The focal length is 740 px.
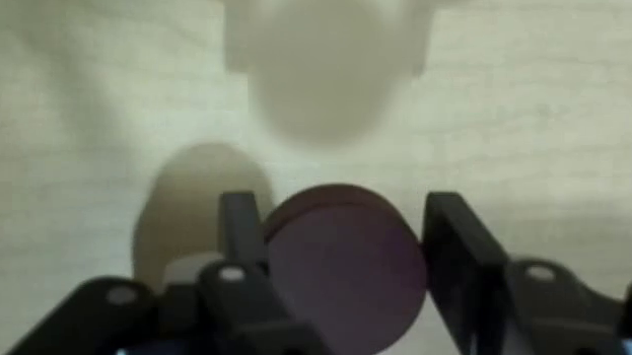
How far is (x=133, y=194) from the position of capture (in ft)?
0.71

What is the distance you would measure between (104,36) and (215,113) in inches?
1.49

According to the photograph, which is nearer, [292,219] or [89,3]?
[292,219]

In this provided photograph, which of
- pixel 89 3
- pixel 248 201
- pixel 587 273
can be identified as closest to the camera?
pixel 248 201

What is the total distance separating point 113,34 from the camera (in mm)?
201

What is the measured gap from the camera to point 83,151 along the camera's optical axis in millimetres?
211

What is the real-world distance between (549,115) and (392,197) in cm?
5.0

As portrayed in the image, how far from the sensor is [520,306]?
4.83 inches

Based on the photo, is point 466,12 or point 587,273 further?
point 587,273

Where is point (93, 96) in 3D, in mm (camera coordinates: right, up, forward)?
(-63, 23, 206)

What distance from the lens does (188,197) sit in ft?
0.72

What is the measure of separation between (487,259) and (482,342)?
16 mm

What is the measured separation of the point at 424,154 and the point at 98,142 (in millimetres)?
95

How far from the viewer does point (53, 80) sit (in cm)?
20.3

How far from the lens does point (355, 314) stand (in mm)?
177

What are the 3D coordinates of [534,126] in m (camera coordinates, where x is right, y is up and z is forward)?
(0.062, 0.015, 0.225)

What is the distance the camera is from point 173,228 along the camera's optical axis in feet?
0.73

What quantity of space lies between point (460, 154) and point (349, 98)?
0.04 meters

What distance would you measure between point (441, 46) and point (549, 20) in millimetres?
29

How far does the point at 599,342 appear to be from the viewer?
10.8 cm

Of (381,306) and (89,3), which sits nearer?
(381,306)

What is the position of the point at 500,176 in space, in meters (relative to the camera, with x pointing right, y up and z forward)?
(0.053, 0.000, 0.229)

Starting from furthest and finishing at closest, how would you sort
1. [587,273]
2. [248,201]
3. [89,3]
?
[587,273] → [89,3] → [248,201]
